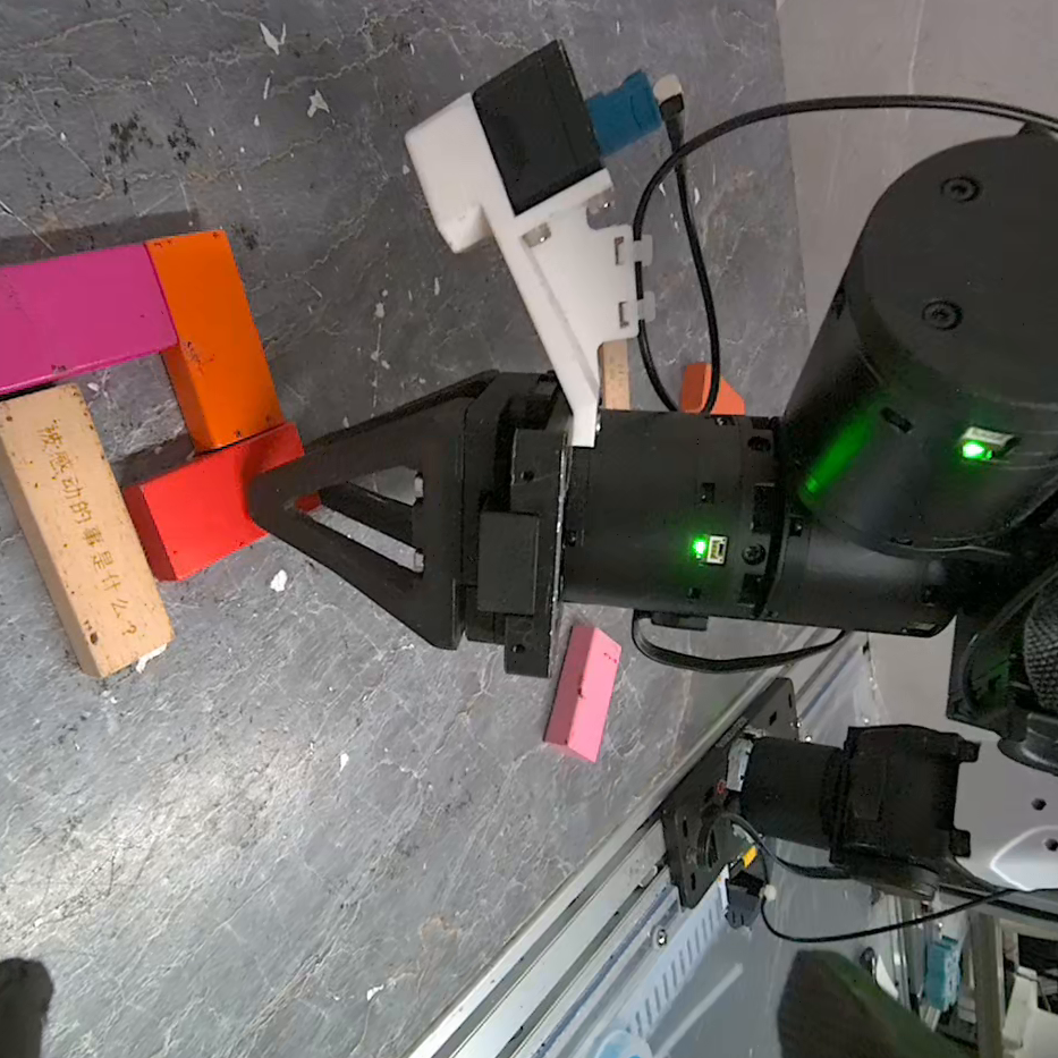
Hey, how wide's the orange brick near (x=213, y=366)? Answer in centimetres. Just the number.

3.0

How far does the camera sit from the magenta top brick near (x=32, y=323)? Answer in centimetres. Just the number.

20.3

The orange brick near (x=213, y=366) from the magenta top brick near (x=32, y=323), distance? Answer in centimetres. Just the number.

5.4

